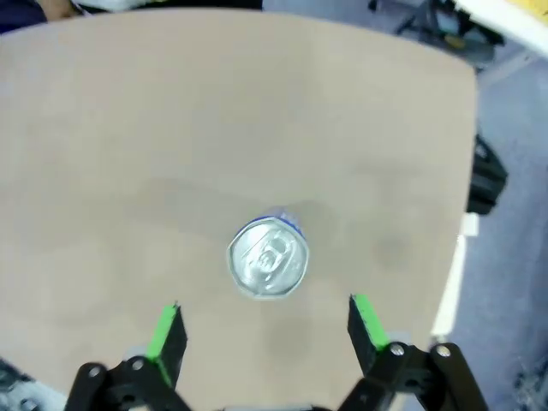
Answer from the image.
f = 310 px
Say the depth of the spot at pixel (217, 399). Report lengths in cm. 33.9 cm
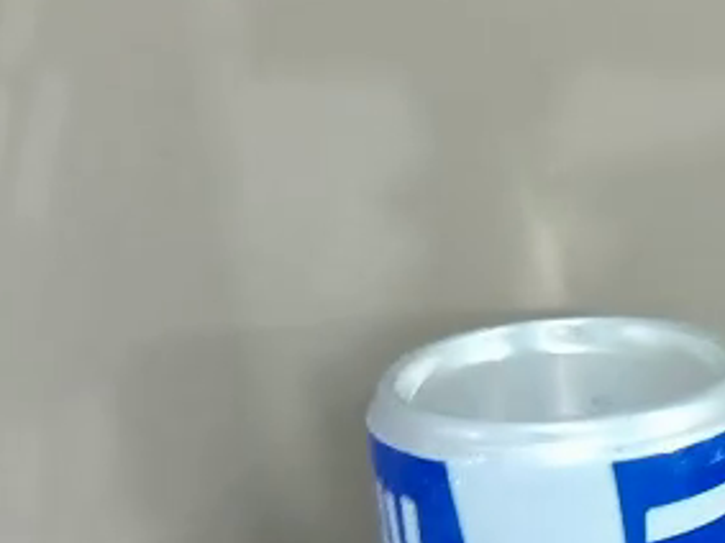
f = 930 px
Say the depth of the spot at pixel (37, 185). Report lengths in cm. 14.6 cm
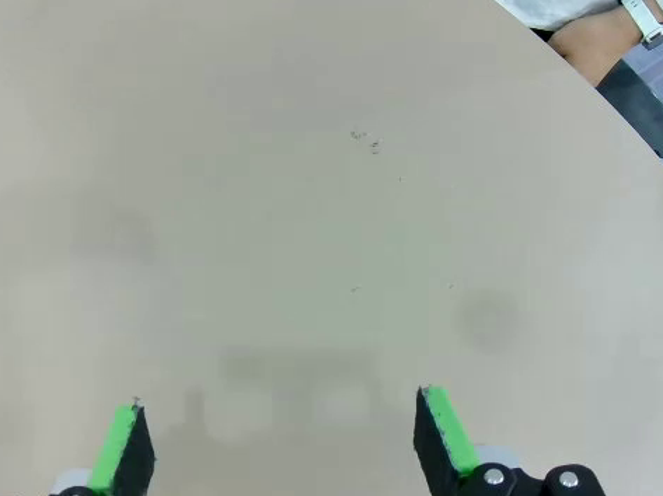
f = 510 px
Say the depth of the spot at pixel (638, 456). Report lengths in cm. 31.1 cm
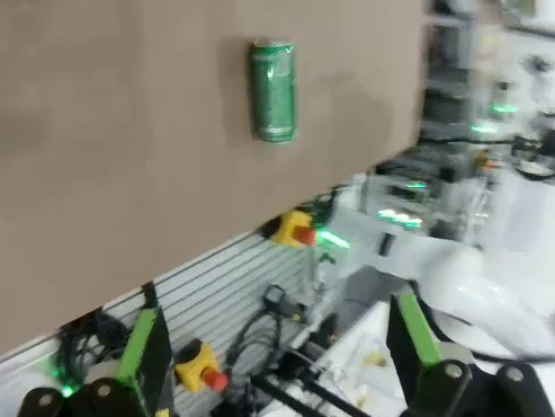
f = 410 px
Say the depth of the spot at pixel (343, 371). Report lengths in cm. 118.9 cm
